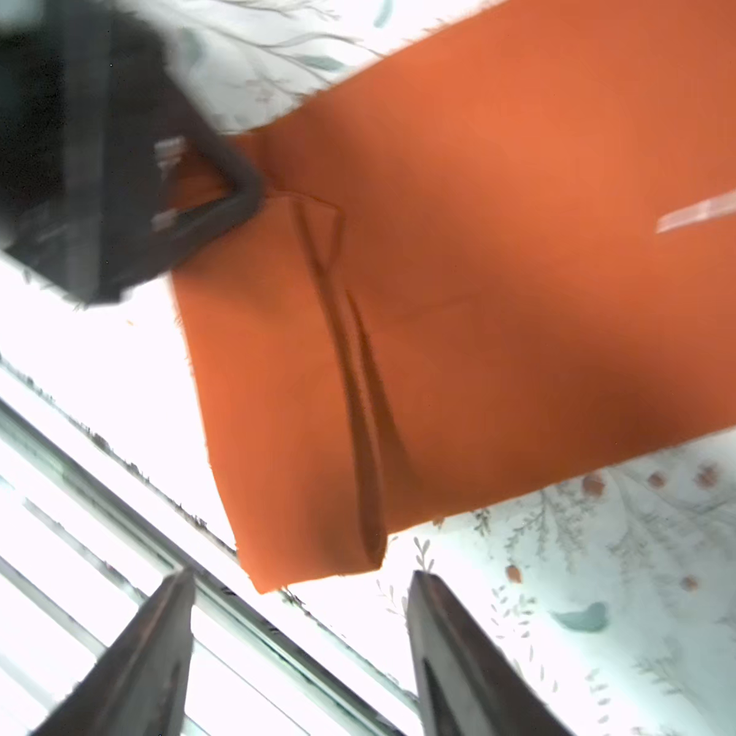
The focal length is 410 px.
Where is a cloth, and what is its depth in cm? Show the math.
Position in the image: (457, 333)
Endpoints: (431, 37), (593, 469)
Apparent size = sqrt((593 - 431)^2 + (469 - 37)^2) = 461 px
Real size: about 23.2 cm
Depth = focal length * real size / apparent size = 410 * 23.2 / 461 = 20.6 cm
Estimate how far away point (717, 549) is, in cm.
20.6
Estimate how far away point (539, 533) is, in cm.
20.8
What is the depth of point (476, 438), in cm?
20.8
